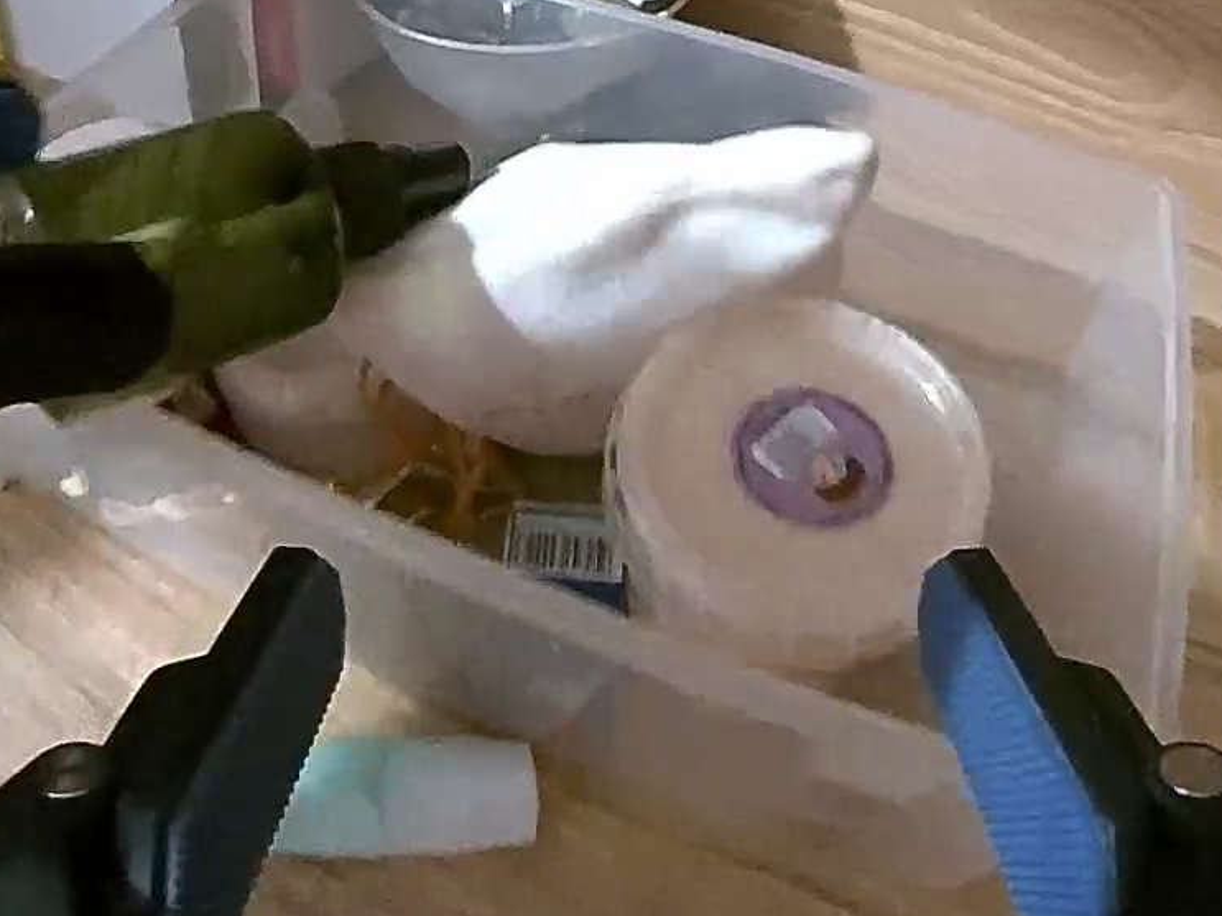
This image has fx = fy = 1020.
With respect to the white sock at (660, 242), what is the relative position of the purple label at (808, 489) along the camera's left/right, up/down and forward/back axes?
(A) 2.4 cm to the right, 4.1 cm down, 1.1 cm back (B) 2.4 cm to the left, 4.1 cm up, 1.1 cm back (C) 2.4 cm to the left, 4.1 cm down, 1.1 cm back (D) 2.4 cm to the right, 4.1 cm up, 1.1 cm back
=> (A) 2.4 cm to the right, 4.1 cm down, 1.1 cm back
Going by the photo, to move the white sock at (660, 242) to where the pale blue tube at (413, 801) is, would you go right or left?
(A) left (B) right
=> (A) left
From what you can see on screen, is the purple label at (808, 489) up or down from the pale blue tube at (413, 801)?
(A) down (B) up
=> (B) up
